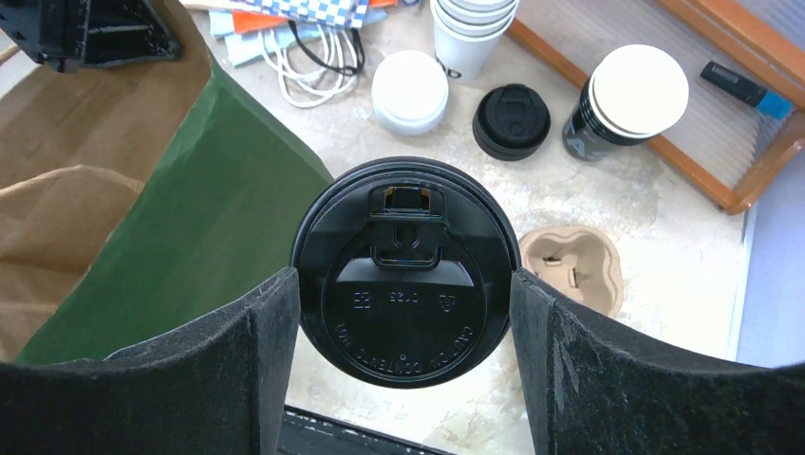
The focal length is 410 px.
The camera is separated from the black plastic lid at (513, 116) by 47.7 centimeters.
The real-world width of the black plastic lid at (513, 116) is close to 8.4 centimeters.
